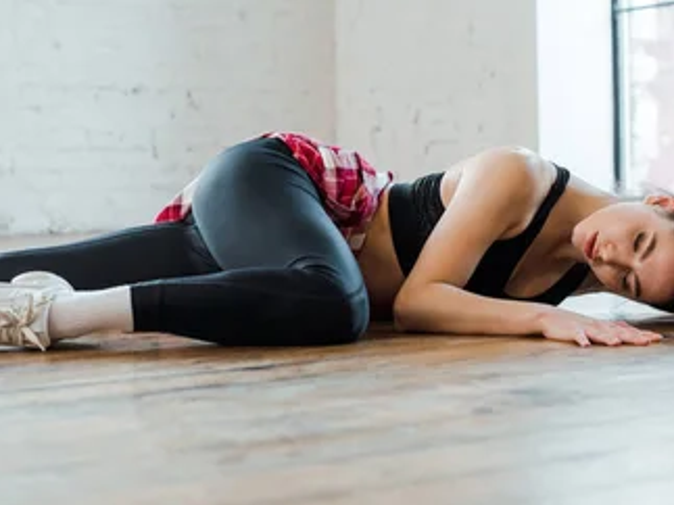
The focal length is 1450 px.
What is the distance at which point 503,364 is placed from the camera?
207 cm

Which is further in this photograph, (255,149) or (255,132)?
(255,132)

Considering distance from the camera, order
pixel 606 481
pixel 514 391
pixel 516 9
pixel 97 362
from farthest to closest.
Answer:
pixel 516 9 → pixel 97 362 → pixel 514 391 → pixel 606 481

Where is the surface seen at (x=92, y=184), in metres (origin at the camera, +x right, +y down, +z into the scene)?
(-1.12, -0.31, 6.70)

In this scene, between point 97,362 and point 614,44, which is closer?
point 97,362

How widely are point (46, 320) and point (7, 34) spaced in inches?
176

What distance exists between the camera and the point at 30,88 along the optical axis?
6510 millimetres

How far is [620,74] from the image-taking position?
6786 millimetres

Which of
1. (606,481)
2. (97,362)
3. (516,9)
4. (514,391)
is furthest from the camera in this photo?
(516,9)

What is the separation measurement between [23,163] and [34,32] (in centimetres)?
59

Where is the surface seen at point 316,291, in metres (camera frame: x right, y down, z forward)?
(-0.03, 0.06, 2.22)

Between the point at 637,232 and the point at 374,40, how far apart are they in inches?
193

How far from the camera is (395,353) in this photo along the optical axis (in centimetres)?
221

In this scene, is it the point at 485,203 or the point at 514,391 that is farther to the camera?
the point at 485,203

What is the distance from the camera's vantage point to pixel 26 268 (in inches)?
102

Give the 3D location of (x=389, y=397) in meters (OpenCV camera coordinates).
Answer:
(0.06, 0.18, 1.78)

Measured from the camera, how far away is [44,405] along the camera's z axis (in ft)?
5.75

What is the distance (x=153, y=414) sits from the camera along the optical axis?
1.67 metres

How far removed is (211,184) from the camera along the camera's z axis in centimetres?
248

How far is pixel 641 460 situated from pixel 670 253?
91cm

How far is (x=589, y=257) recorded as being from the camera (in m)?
2.27

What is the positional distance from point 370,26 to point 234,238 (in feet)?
15.9

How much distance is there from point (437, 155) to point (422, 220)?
424 cm
